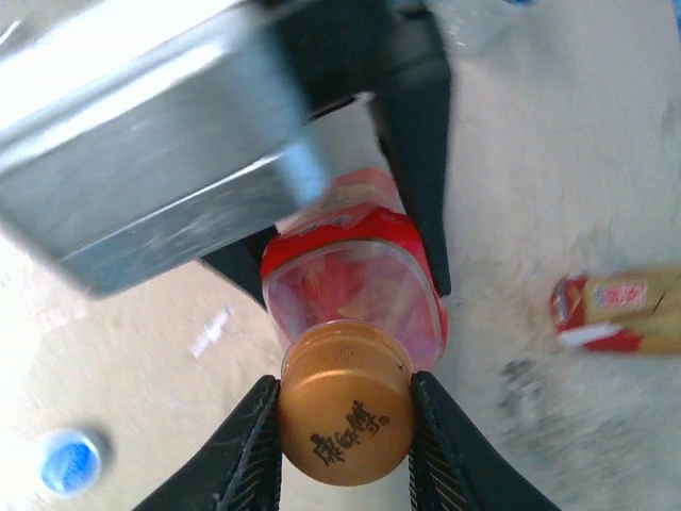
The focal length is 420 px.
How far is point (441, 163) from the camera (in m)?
0.120
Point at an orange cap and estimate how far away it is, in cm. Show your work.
Position in the image: (346, 407)
Opposite edges: (346, 322), (346, 484)
Size in the image = 484 - 322 = 162 px
Real size ≈ 3.5 cm
Distance = focal length · real size / size in the image = 420 · 3.5 / 162 = 9.1 cm
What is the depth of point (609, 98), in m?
0.432
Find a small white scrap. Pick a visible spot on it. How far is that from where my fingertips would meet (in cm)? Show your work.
Where the fingertips would meet: at (347, 395), depth ≈ 9.6 cm
Small white scrap: at (214, 329), depth ≈ 26.5 cm
Forward = object depth - fingertip depth = 26.5 - 9.6 = 16.9 cm
Right of the fingertips ≈ -8.2 cm
Down from the fingertips ≈ 1.6 cm
Total distance = √(forward² + right² + down²) = √(16.9² + (-8.2)² + 1.6²) = 18.9 cm
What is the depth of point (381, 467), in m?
0.057
